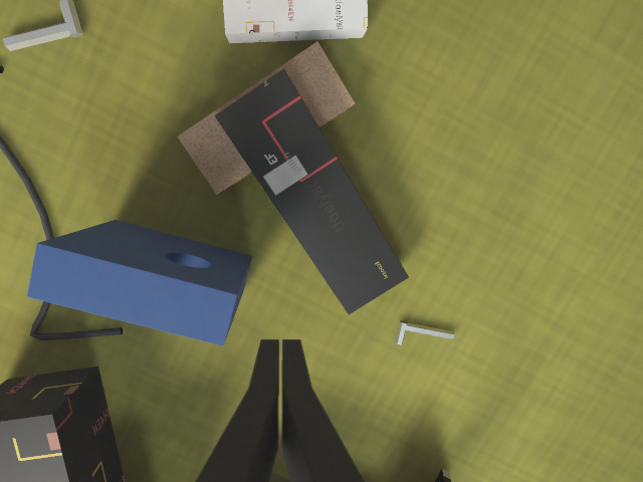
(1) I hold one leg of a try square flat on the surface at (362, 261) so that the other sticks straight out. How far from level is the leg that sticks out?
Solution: Approximately 81 deg.
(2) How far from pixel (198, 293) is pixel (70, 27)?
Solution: Approximately 6.9 in.
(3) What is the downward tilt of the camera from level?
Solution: Approximately 80 deg.
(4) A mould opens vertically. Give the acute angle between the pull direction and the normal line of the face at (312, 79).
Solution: Approximately 0 deg.
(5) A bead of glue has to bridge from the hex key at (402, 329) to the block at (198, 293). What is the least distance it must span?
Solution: Approximately 4.0 in.
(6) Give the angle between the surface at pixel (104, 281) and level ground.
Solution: Approximately 0 deg.
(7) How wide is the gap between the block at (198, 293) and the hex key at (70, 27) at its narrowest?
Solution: Approximately 4.2 in.
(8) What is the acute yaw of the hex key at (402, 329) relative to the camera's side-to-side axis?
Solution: Approximately 12 deg.
